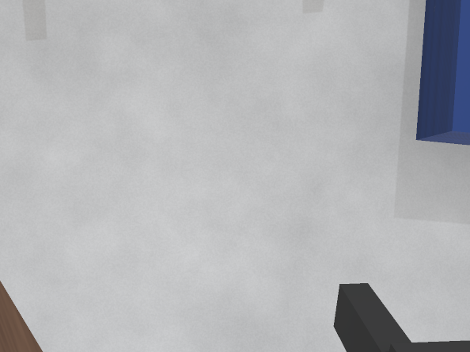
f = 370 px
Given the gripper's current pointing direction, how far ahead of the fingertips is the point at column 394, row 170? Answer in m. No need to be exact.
0.08 m

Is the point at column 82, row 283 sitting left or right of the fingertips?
left

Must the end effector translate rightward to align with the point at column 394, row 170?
yes

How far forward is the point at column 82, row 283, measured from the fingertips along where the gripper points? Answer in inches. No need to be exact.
2 in

